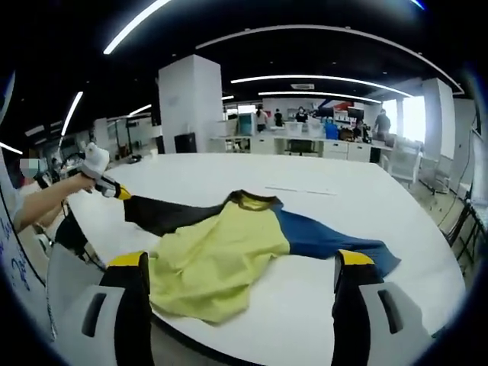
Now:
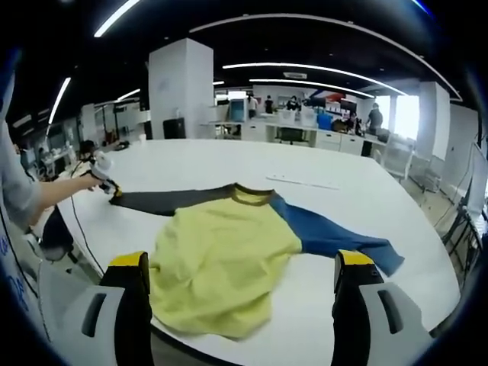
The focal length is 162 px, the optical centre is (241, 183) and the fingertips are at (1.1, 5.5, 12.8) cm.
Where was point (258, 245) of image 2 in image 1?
[250, 244]
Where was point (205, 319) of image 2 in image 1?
[189, 302]
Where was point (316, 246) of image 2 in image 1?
[305, 248]
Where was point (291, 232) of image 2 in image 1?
[282, 235]
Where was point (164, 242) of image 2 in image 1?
[166, 238]
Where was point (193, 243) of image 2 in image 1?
[190, 240]
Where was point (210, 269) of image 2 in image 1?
[201, 262]
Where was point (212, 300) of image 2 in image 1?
[197, 287]
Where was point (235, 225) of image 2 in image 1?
[234, 227]
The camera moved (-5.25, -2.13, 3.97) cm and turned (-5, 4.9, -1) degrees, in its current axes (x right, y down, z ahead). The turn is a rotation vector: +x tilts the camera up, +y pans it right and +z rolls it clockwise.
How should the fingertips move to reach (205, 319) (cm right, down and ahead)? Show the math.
Same point in image 1: (189, 302)
Lens distortion: too large to triangulate
Estimated depth ≈ 16.3 cm
Right of the camera ≈ -5.0 cm
Down from the camera ≈ 19.1 cm
From the fingertips = (right, down, depth) − fingertips = (-5.0, 19.1, 16.3) − (1.1, 5.5, 12.8) = (-6.1, 13.6, 3.5) cm
Would the fingertips close on that exact spot? no
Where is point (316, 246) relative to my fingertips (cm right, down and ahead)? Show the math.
Same point in image 1: (305, 248)
Lens distortion: too large to triangulate
Estimated depth ≈ 29.2 cm
Right of the camera ≈ 15.8 cm
Down from the camera ≈ 13.2 cm
From the fingertips = (right, down, depth) − fingertips = (15.8, 13.2, 29.2) − (1.1, 5.5, 12.8) = (14.7, 7.7, 16.4) cm
Would the fingertips close on that exact spot? no
